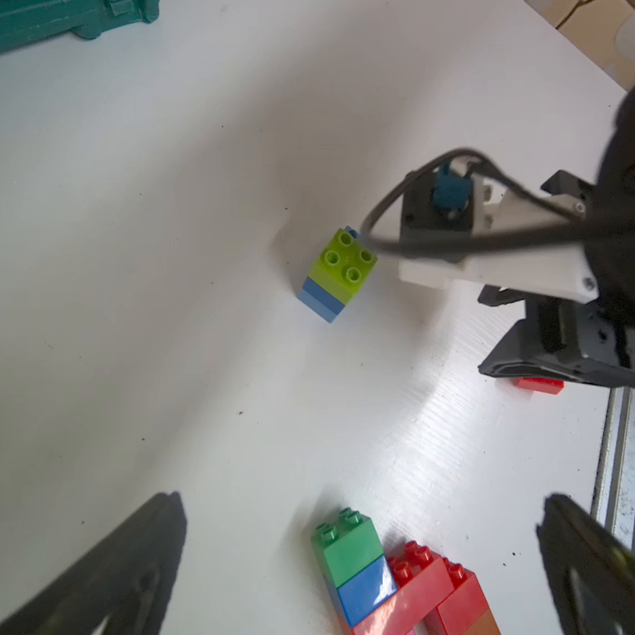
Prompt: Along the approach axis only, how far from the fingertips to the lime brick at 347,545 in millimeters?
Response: 64mm

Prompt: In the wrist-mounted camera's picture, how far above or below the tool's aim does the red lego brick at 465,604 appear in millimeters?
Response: down by 159mm

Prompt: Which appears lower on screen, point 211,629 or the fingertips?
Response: point 211,629

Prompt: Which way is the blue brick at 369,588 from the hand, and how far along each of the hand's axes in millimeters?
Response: right by 4mm / down by 133mm / forward by 52mm

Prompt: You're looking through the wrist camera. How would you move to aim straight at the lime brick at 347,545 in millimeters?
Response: left by 8mm / down by 116mm

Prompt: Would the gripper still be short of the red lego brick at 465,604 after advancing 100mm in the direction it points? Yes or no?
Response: no

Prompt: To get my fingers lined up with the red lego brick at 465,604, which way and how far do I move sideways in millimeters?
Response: right by 61mm

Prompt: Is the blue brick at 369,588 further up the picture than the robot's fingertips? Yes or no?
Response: no

